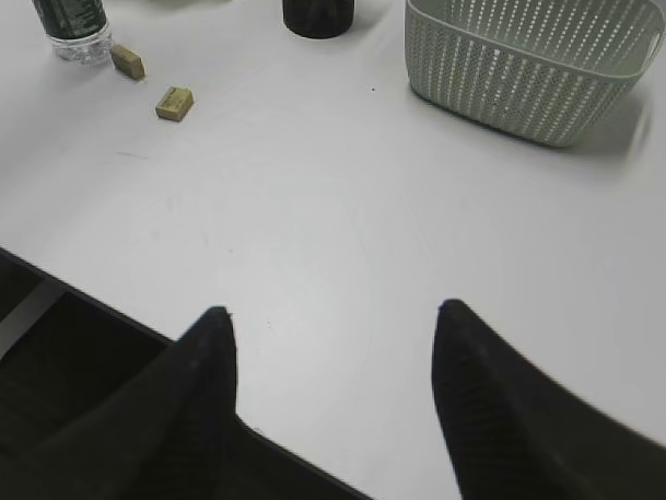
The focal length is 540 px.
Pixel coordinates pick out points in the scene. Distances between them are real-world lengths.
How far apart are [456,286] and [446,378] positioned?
0.288 m

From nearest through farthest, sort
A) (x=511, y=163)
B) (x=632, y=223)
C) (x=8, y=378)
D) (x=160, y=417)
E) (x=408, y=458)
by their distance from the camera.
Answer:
(x=160, y=417), (x=408, y=458), (x=632, y=223), (x=511, y=163), (x=8, y=378)

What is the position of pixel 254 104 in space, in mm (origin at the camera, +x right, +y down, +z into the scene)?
(-74, -136, 500)

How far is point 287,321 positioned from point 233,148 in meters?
0.176

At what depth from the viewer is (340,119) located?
0.492 m

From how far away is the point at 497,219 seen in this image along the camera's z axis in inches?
16.85

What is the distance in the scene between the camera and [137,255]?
1.313ft

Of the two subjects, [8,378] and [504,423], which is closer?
[504,423]

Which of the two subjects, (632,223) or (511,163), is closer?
(632,223)

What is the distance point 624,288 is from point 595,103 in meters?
0.146

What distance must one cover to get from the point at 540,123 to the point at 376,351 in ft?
0.816

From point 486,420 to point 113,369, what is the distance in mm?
1124

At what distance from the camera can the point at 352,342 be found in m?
0.363

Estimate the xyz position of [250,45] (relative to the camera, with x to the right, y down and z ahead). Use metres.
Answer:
(-0.085, -0.212, 0.552)

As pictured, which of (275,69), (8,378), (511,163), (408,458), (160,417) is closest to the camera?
(160,417)

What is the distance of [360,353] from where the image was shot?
0.359 m

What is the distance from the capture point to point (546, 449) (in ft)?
0.223

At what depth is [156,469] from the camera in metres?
0.072

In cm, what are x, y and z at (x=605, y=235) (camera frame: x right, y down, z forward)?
(21.4, -1.1, 42.2)

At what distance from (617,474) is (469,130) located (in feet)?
1.498

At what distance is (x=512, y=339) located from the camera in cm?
36.7

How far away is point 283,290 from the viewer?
0.386m
